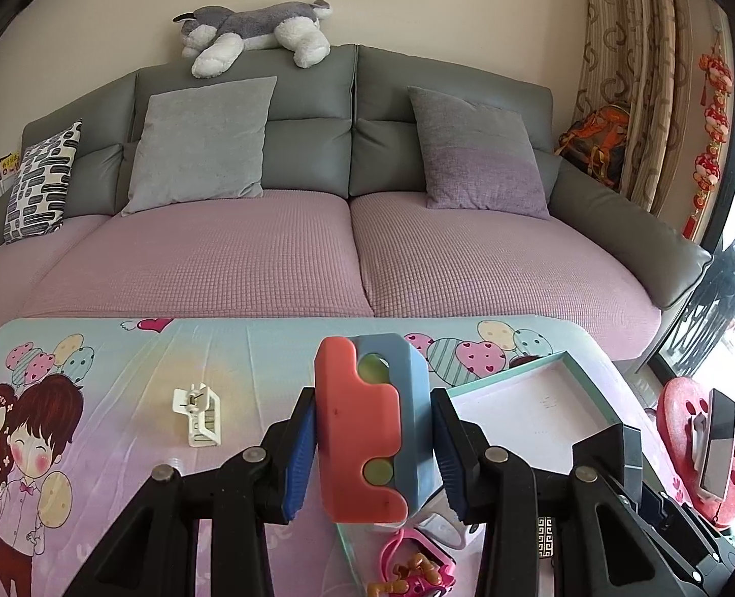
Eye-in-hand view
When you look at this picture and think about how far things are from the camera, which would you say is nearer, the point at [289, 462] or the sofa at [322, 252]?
The point at [289, 462].
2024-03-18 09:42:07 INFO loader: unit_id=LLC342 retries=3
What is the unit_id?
LLC342
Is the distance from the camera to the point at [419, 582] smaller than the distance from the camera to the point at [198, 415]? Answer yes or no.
Yes.
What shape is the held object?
It is a rounded rectangular block, taller than it is wide.
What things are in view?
There is a sofa, cushions, a plush toy, a curtain, an orange and dark bag, a cartoon-print table cover, a tray, small items and a red and blue object in a gripper.
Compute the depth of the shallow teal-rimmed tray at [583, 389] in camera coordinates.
11.1 inches.
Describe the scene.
A robot gripper holds a red and blue block-like object above a table with a pastel cartoon-print cover. A white tray with a teal rim holds a few small items on the table. Behind it is a grey sofa with pink seat covers, cushions and a plush toy on top.
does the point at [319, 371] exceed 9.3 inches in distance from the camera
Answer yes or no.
No.
